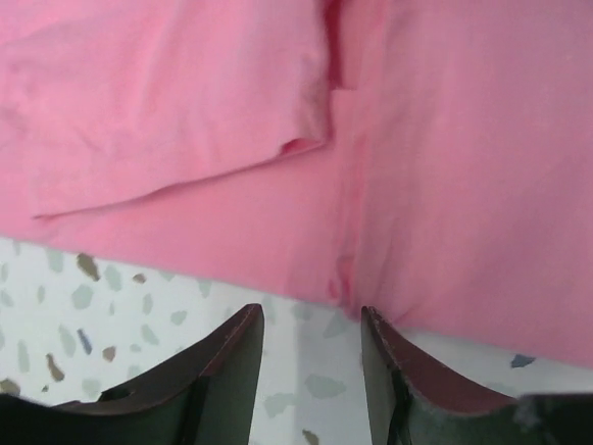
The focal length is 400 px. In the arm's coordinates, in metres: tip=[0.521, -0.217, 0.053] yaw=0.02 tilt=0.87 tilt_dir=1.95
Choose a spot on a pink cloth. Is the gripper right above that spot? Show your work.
Pink cloth: pixel (473, 203)
Where the gripper would land: (338, 301)
Offset right in the picture ≈ 0.055 m
Offset up in the picture ≈ 0.041 m
Picture right, in the arm's axes = (cos(yaw), sin(yaw)) = (cos(0.02), sin(0.02)) = (1.000, 0.020)
Picture up, in the arm's axes = (-sin(yaw), cos(yaw)) = (-0.020, 1.000)
Move = offset right × picture right + offset up × picture up = 0.055 × (1.000, 0.020) + 0.041 × (-0.020, 1.000) = (0.054, 0.042) m
Target = tip + move = (0.521, -0.217) + (0.054, 0.042) = (0.575, -0.175) m
Length of the move = √(0.054² + 0.042²) = 0.068 m
Lined up (within 0.02 m)? 0.068 ≥ 0.02, so no
